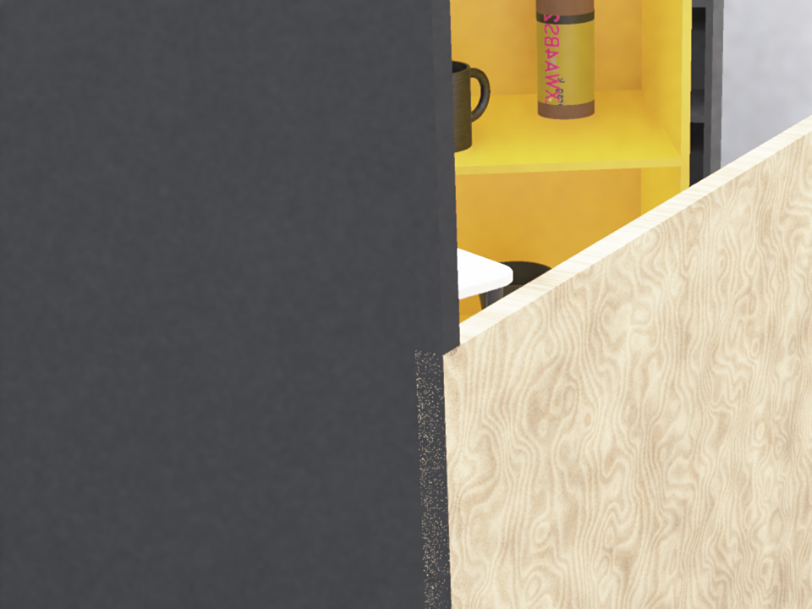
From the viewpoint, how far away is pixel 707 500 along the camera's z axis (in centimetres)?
152.4

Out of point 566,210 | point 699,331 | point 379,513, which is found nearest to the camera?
point 379,513

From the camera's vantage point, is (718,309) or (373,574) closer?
(373,574)

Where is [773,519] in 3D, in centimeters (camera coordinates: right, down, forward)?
(33.0, 19.3, 166.6)

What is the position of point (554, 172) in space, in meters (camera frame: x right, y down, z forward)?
(0.162, -0.145, 2.028)

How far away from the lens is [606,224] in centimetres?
204.8

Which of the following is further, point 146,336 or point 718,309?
point 718,309

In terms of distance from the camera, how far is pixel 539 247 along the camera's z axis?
205.6 cm

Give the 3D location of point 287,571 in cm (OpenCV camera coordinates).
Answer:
(-8.0, 18.0, 125.2)

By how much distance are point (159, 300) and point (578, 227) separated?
0.887 meters

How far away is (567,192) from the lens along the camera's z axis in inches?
80.14

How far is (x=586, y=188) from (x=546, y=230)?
0.064m

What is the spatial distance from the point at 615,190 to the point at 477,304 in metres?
0.200

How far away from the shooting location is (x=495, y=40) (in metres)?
1.979

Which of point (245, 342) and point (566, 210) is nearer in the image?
point (245, 342)

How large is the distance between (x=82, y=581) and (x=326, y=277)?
1.187ft

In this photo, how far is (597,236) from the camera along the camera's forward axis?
2053 mm

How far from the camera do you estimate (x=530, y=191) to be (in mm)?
2035

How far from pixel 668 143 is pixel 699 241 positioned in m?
0.370

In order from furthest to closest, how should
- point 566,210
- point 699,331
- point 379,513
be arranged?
point 566,210 → point 699,331 → point 379,513

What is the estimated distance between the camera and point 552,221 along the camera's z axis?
2046 mm

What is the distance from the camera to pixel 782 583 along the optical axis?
1.714 m

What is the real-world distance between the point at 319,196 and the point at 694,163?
2.754m
